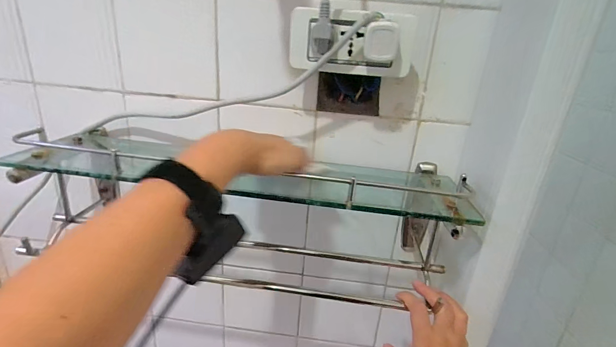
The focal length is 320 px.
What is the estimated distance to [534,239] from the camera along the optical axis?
117.2 centimetres

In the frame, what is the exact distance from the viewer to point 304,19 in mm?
397

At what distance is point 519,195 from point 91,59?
0.63 meters

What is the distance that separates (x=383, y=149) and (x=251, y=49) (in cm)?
25.1

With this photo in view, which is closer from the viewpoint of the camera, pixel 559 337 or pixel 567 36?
pixel 567 36

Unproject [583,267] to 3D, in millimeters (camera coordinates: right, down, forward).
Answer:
(813, 276, 954)

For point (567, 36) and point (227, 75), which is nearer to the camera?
point (567, 36)

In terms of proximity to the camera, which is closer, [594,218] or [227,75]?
[227,75]

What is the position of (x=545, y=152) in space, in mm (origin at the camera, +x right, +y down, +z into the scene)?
(260, -23, 354)

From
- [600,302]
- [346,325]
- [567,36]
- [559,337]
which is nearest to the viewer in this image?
[567,36]

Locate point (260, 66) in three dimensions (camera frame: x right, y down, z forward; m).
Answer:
(-0.071, -0.161, 0.487)

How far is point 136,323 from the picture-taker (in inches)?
8.70

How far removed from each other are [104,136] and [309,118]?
34.8 centimetres

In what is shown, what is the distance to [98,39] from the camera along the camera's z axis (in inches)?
19.53

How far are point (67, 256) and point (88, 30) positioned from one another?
45.4 cm

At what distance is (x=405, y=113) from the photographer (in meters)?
0.48

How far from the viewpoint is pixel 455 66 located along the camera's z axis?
1.511ft

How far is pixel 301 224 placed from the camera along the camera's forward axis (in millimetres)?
571

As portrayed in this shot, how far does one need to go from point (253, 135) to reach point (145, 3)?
1.061 ft

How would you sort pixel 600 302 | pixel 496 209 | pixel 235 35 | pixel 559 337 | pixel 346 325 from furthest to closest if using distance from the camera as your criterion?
pixel 559 337 → pixel 600 302 → pixel 346 325 → pixel 235 35 → pixel 496 209

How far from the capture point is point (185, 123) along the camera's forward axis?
1.724 feet

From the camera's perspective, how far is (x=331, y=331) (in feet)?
2.12

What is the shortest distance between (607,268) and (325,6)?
103.5 cm
